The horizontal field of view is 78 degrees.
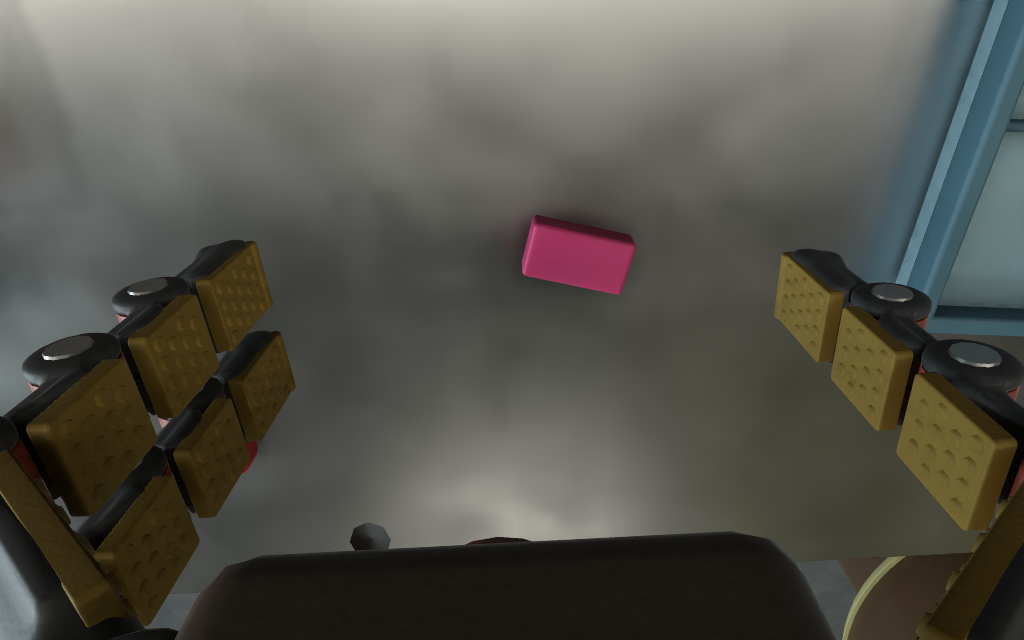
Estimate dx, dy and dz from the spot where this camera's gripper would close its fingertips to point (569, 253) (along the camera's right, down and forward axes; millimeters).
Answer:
(21, -22, 94)

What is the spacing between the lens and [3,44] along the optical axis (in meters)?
0.239

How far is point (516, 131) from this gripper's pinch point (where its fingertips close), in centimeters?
11.0

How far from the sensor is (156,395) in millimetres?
120

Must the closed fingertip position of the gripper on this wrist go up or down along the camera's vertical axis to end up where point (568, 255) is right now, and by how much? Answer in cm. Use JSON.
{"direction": "up", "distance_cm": 2.1}

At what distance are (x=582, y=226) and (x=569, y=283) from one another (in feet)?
0.081

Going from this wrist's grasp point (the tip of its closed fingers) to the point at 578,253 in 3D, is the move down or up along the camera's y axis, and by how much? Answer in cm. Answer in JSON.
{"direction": "up", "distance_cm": 2.2}

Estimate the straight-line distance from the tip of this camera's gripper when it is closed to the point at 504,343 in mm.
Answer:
131

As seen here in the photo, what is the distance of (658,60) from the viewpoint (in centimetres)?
24.2

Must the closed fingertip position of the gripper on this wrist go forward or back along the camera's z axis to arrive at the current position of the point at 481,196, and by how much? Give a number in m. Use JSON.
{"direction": "forward", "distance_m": 0.097}

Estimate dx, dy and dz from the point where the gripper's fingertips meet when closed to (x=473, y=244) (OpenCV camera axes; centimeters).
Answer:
(-2.0, -2.7, 10.7)

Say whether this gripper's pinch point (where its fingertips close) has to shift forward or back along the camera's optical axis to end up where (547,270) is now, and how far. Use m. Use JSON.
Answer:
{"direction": "forward", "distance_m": 0.097}

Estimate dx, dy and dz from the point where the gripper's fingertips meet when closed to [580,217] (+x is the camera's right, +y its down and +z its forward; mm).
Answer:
(26, -38, 101)

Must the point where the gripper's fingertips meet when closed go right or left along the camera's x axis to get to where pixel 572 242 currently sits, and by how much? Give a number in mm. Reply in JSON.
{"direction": "right", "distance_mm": 22}

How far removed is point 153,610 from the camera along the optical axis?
0.112 meters

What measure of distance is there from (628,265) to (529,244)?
43 mm

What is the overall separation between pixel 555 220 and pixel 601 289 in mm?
35

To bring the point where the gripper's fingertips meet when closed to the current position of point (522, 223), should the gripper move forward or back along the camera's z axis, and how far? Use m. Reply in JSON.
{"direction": "forward", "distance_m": 0.102}

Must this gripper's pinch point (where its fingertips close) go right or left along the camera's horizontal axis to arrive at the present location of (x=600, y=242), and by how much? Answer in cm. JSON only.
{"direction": "right", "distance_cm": 3.3}

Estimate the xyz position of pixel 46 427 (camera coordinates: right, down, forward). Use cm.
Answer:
(-6.8, 1.6, 9.2)
